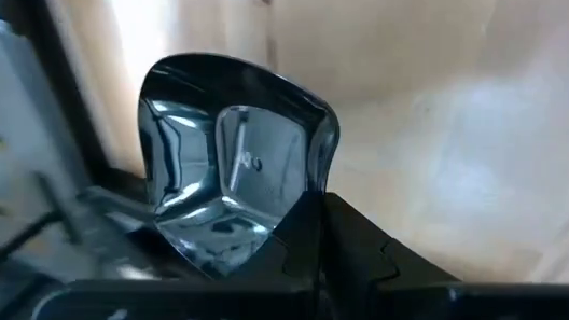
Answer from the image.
Is the spot at pixel (385, 11) at less than 5 cm from the camera? (yes/no) No.
Less than 8 cm from the camera: is that where the glossy dish at pixel (233, 186) is? (yes/no) No.
So how much further back is the spot at pixel (305, 202) than the spot at pixel (373, 275), then (centimetres)? Tell me briefly. Around 3.7 cm deeper.
Range to the spot at pixel (407, 179) (centimetres)? Tell me briefly. The camera is 13.7 cm from the spot at pixel (407, 179).
Is the spot at pixel (363, 37) farther from the camera than the spot at pixel (337, 278), or is it the other way around? Tell me briefly. The spot at pixel (363, 37), it's more distant.
How far is the glossy dish at pixel (233, 186) to the spot at pixel (385, 11) (centimetres)? Tell me briefly. Straight line: 7.5 cm.
